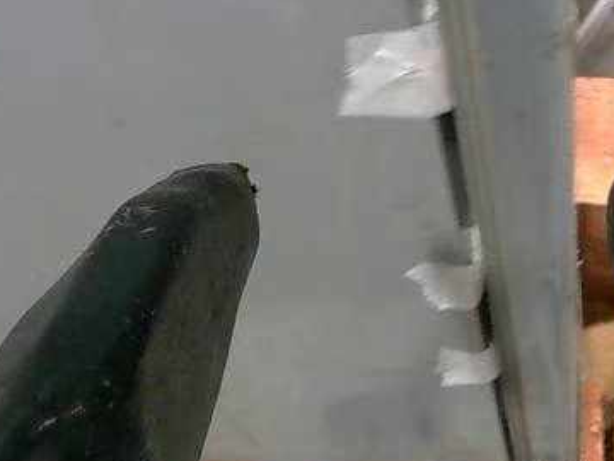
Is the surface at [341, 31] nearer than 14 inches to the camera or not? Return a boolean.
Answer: true
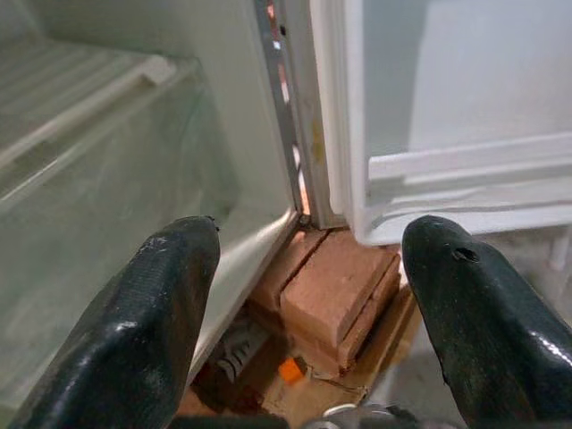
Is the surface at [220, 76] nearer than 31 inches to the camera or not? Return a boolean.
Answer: true
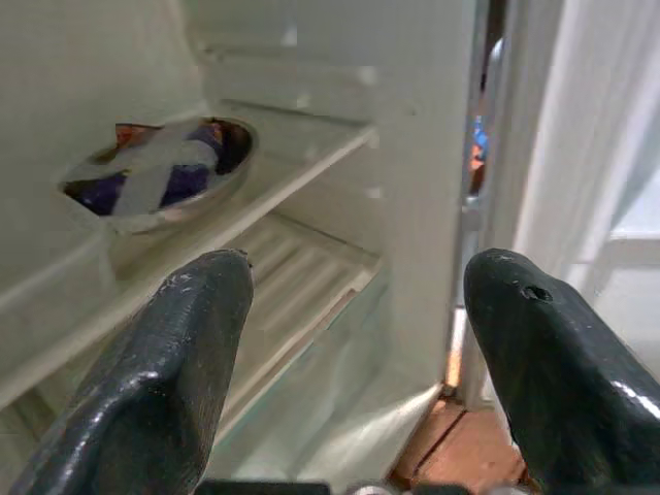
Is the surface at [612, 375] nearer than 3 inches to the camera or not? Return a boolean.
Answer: true
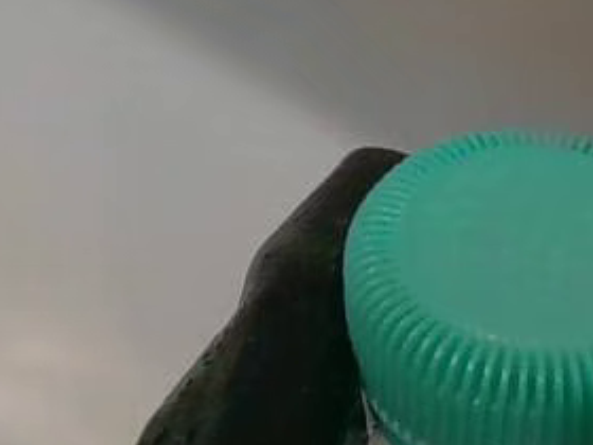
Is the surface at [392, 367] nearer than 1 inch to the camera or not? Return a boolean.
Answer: false
